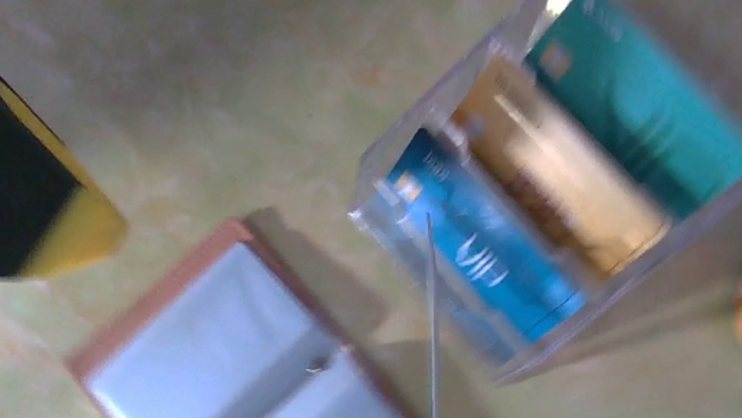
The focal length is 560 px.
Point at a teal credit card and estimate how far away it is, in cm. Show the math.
Location: (600, 64)
Edge pixels: (557, 18), (725, 190)
Size in the image = √((725 − 557)² + (190 − 18)²) = 240 px
True size ≈ 8.5 cm
Depth = focal length × true size ÷ size in the image = 560 × 8.5 ÷ 240 = 19.8 cm
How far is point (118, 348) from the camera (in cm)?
25.8
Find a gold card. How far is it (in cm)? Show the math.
Location: (529, 143)
Edge pixels: (473, 87), (636, 257)
Size in the image = √((636 − 473)² + (257 − 87)²) = 236 px
True size ≈ 8.8 cm
Depth = focal length × true size ÷ size in the image = 560 × 8.8 ÷ 236 = 20.9 cm
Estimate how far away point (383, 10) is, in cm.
26.9
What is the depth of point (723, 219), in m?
0.247
